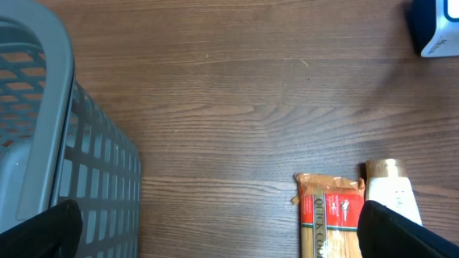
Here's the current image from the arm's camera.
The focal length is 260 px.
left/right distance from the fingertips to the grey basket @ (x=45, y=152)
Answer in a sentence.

The lateral offset of the grey basket @ (x=45, y=152) from the gripper fingertips is 9.7 cm left.

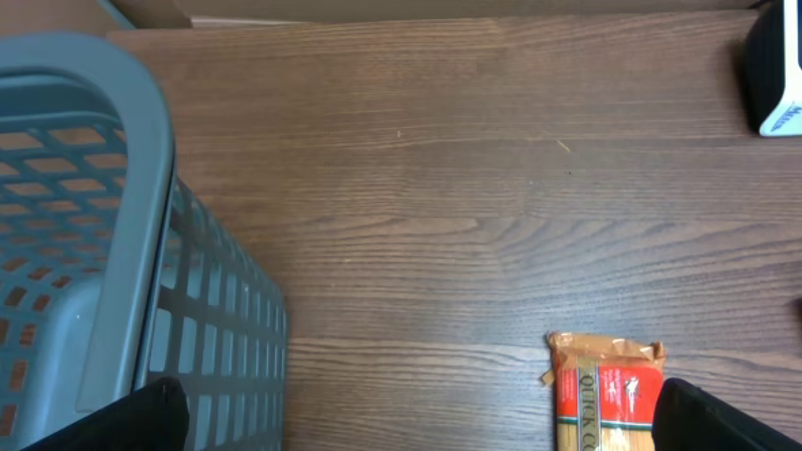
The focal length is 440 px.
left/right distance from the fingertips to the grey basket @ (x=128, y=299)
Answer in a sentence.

The lateral offset of the grey basket @ (x=128, y=299) from the gripper fingertips is 9.6 cm left.

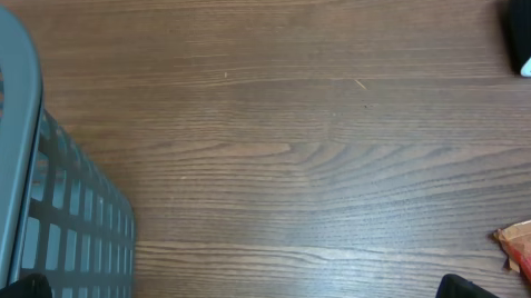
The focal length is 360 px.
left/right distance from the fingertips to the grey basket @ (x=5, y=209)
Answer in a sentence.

The lateral offset of the grey basket @ (x=5, y=209) from the gripper fingertips is 9.6 cm left.

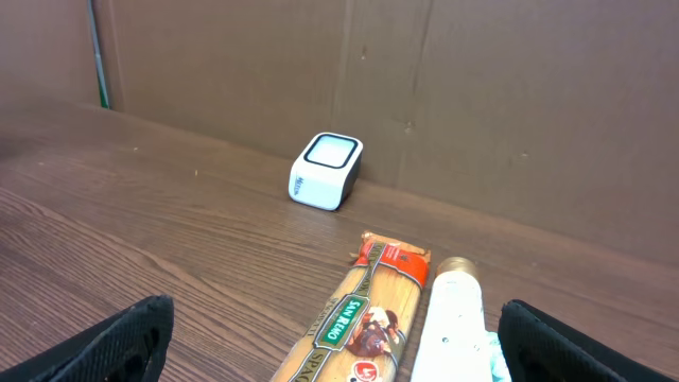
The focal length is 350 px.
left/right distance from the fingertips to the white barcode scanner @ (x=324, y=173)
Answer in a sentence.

The lateral offset of the white barcode scanner @ (x=324, y=173) from the gripper fingertips is 2.2 cm left.

